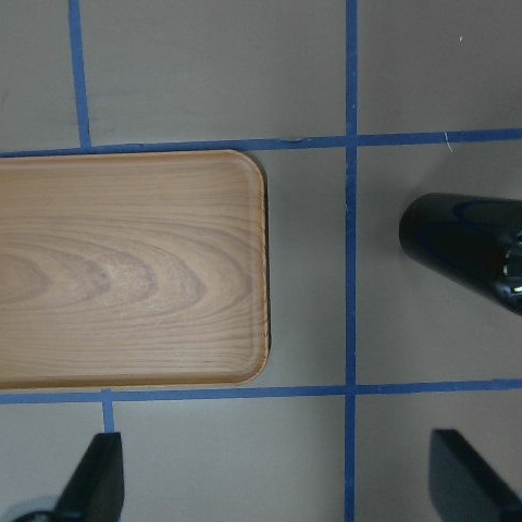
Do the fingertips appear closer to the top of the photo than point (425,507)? yes
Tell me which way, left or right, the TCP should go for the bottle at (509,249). right
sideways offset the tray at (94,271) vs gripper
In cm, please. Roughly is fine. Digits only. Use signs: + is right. -15
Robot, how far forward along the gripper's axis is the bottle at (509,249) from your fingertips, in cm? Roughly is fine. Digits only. 14
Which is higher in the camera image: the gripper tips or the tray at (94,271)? the tray at (94,271)
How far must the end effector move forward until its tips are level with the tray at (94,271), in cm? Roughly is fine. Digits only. 33
